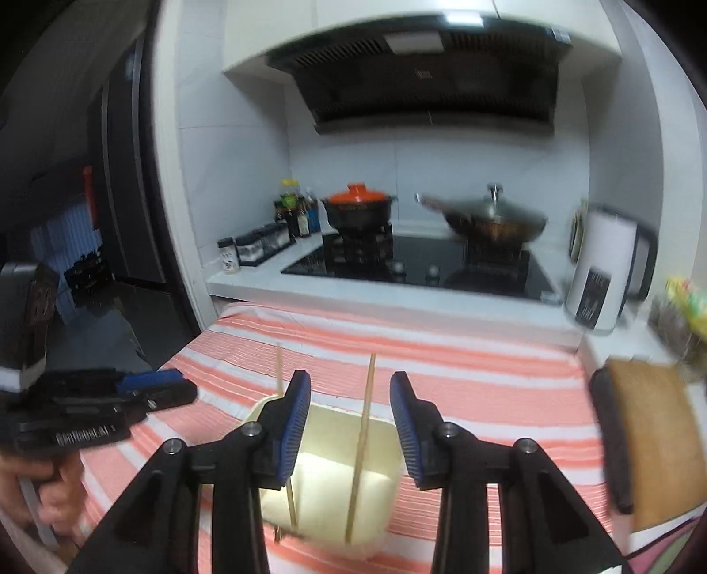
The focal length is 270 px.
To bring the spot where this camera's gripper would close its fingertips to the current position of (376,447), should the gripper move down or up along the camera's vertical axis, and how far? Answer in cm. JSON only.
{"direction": "down", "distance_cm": 10.6}

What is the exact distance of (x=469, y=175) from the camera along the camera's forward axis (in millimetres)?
845

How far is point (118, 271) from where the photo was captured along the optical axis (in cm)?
104.4

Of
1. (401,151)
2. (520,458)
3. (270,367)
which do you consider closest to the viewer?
(520,458)

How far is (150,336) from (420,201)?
1.398 m

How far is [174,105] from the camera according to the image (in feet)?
1.629

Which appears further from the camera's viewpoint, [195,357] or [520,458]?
[195,357]

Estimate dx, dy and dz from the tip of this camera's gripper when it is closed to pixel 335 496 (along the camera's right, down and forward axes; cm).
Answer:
(-1.7, 19.3, 13.8)

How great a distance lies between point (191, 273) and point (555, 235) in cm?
128.4

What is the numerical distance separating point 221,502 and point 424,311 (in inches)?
20.18

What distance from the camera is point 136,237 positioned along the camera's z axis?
787 mm

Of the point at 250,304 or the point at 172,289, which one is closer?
the point at 250,304

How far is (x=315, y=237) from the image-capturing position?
1094 mm

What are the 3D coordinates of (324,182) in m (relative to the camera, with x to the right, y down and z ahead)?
(-0.102, -0.525, 1.078)

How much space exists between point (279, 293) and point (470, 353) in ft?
1.510

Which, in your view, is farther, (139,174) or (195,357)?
(139,174)

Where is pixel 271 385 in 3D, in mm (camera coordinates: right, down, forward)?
(-137, 141, 450)

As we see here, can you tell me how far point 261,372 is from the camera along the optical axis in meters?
0.478

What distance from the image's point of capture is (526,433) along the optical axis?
301 millimetres

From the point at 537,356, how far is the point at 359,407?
0.354 m

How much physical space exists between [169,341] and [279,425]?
1.226 meters

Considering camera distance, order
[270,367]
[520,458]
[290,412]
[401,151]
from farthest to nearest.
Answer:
[401,151] > [270,367] > [290,412] > [520,458]

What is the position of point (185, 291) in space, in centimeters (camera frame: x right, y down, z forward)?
(-51.5, -4.3, 74.7)

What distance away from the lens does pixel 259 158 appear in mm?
898

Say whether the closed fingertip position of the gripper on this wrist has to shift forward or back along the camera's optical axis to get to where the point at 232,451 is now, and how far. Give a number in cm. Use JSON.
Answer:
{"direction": "back", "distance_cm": 6.0}

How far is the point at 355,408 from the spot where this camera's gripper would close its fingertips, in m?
0.292

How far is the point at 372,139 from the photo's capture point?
915 mm
